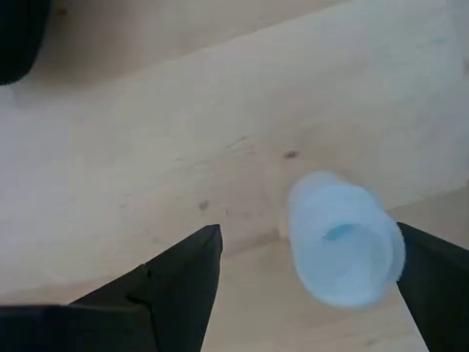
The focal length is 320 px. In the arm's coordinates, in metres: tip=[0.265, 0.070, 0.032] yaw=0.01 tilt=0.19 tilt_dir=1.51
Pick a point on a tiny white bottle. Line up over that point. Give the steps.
Tiny white bottle: at (344, 233)
Spot straight below the gripper: (305, 233)
Error right in the image ≈ 0.011 m
Error up in the image ≈ 0.003 m
Image right, in the arm's axes = (cos(yaw), sin(yaw)) = (cos(0.01), sin(0.01)) = (1.000, 0.010)
Image up, in the arm's axes = (-sin(yaw), cos(yaw)) = (-0.010, 1.000)
Move = error right × image right + error up × image up = 0.011 × (1.000, 0.010) + 0.003 × (-0.010, 1.000) = (0.011, 0.003) m
Goal = tip + move = (0.265, 0.070) + (0.011, 0.003) = (0.276, 0.073) m
Length of the move = √(0.011² + 0.003²) = 0.011 m
Lined up before the move (within 0.02 m)? 0.011 < 0.02, so yes
